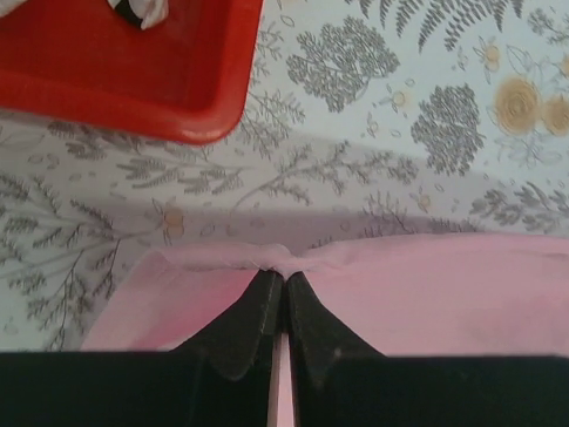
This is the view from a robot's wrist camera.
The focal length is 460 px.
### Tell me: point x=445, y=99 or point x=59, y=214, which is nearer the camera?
point x=59, y=214

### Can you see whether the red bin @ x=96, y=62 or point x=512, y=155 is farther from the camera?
point x=512, y=155

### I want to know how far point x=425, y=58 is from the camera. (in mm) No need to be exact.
approximately 306 mm

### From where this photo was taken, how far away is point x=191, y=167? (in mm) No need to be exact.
approximately 269 mm

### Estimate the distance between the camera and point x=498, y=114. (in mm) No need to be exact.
approximately 328 mm

